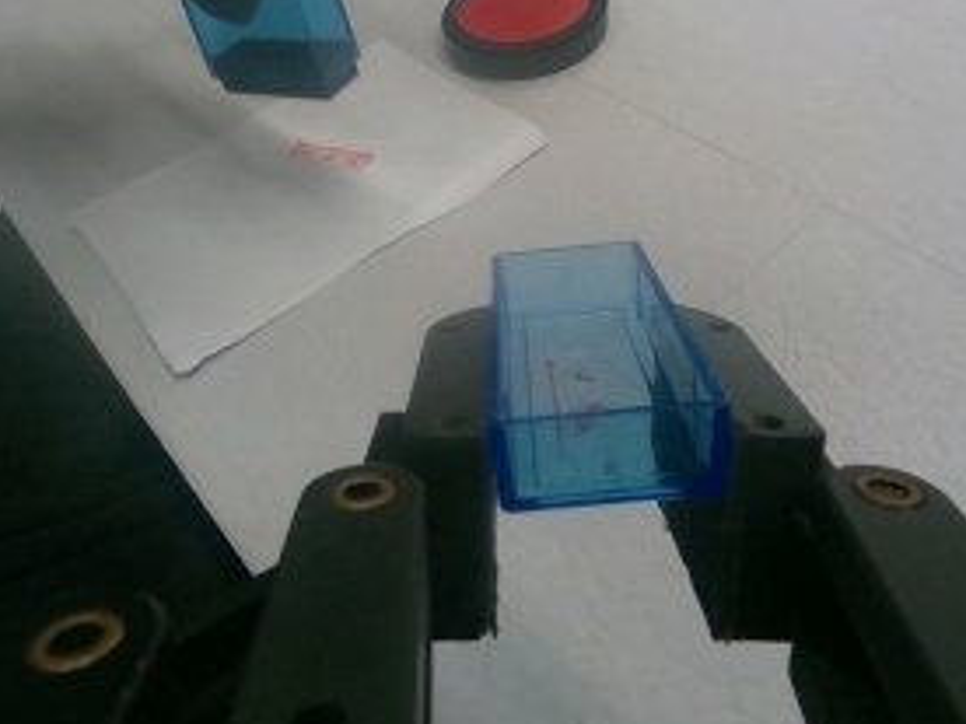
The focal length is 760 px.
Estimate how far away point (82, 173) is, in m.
0.312
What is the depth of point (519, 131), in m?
0.285
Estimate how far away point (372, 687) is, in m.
0.050
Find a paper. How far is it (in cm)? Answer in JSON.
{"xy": [229, 232], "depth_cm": 27.6}
